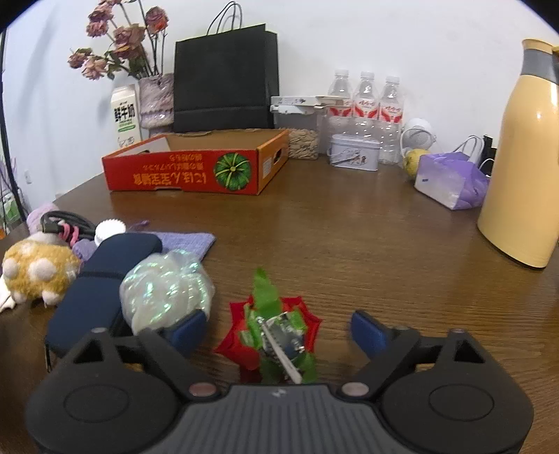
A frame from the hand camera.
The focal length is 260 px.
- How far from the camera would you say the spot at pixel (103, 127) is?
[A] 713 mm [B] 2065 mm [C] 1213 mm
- [A] 713 mm
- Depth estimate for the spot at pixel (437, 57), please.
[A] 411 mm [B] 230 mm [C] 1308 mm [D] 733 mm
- [A] 411 mm
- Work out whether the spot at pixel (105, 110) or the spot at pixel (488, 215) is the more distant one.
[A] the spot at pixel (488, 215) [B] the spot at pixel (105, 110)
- [B] the spot at pixel (105, 110)
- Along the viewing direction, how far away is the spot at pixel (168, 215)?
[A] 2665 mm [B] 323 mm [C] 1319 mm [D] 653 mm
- [B] 323 mm
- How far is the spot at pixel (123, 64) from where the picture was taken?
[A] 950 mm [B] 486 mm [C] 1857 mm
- [B] 486 mm
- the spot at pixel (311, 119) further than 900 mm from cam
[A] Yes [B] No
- [B] No
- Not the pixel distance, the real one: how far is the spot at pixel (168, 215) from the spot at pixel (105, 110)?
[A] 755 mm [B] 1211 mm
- [A] 755 mm
